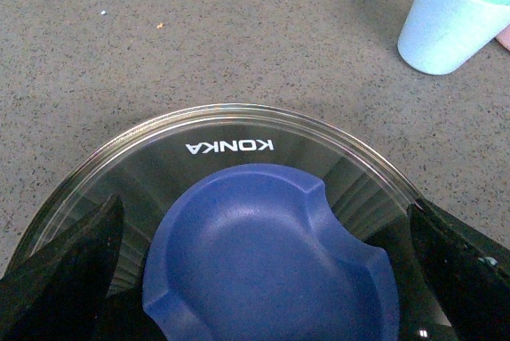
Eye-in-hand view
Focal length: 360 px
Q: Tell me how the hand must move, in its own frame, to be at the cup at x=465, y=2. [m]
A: right 0.155 m, up 0.027 m, forward 0.181 m
